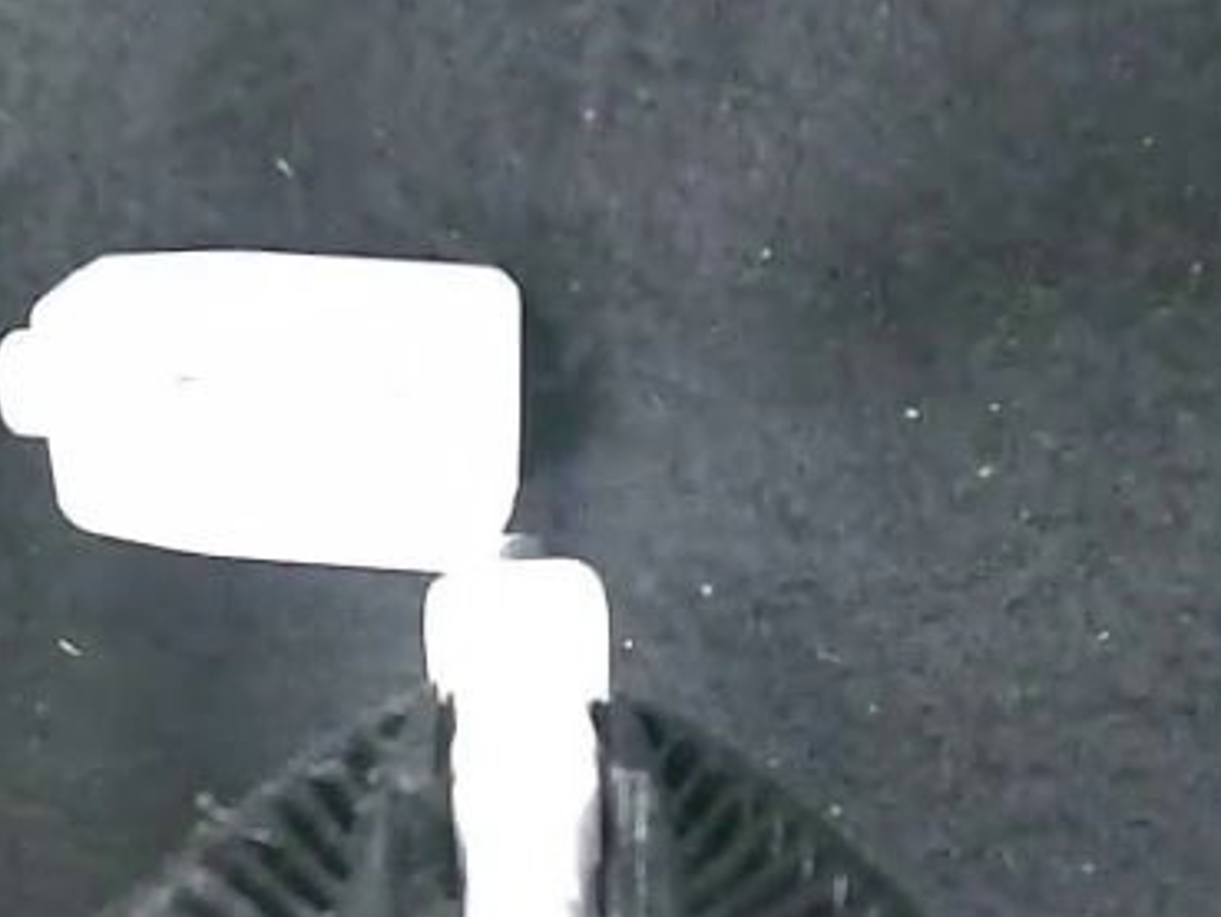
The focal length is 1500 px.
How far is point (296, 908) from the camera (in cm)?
10.0
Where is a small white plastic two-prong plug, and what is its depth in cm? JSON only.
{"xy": [517, 650], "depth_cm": 12.3}
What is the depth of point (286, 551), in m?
0.161
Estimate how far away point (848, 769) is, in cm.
19.2
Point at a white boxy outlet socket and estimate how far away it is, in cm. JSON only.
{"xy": [276, 408], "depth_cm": 15.2}
